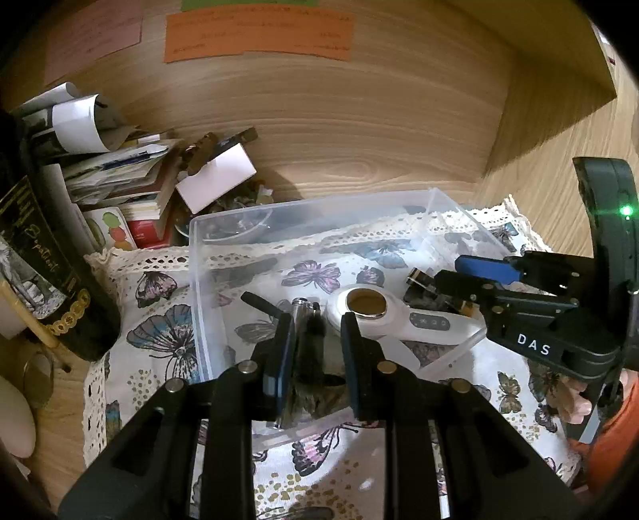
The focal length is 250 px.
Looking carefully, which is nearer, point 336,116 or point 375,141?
point 336,116

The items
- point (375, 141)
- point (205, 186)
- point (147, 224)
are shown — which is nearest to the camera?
point (147, 224)

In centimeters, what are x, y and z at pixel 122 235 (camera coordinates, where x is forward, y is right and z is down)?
(15.6, -16.6, -2.0)

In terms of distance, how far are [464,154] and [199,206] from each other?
0.42m

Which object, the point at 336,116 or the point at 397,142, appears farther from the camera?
the point at 397,142

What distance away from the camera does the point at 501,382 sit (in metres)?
0.16

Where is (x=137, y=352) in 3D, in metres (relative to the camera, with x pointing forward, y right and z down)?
(0.146, -0.145, 0.074)

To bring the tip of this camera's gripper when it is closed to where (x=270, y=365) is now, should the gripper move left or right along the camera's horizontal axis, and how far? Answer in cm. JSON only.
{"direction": "left", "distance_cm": 1.7}

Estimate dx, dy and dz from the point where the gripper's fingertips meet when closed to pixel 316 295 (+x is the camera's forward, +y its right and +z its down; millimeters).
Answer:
(91, -4, -2)

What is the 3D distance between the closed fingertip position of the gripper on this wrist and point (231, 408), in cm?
7.7

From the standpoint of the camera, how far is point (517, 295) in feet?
0.36

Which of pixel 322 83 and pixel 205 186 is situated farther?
pixel 322 83

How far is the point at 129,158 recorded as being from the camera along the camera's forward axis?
0.435 ft

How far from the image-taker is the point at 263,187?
255 mm

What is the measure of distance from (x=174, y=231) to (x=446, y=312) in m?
0.27

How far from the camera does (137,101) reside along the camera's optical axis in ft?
0.55

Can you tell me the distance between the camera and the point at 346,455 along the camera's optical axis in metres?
0.12

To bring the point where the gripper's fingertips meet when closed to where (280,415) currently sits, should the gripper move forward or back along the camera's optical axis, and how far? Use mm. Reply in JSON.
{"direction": "back", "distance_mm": 65}

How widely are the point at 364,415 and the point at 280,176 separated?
0.29 metres

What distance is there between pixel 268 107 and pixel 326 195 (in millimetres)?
146

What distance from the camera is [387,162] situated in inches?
12.96

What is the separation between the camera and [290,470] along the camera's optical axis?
0.11 metres

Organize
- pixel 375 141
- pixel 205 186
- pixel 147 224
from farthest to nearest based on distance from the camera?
pixel 375 141 → pixel 205 186 → pixel 147 224

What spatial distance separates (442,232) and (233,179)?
0.754 ft

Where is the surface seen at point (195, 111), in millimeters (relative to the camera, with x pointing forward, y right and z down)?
(206, -136, -160)

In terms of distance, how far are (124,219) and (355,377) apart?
197 mm

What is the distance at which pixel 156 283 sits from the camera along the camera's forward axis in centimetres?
18.6
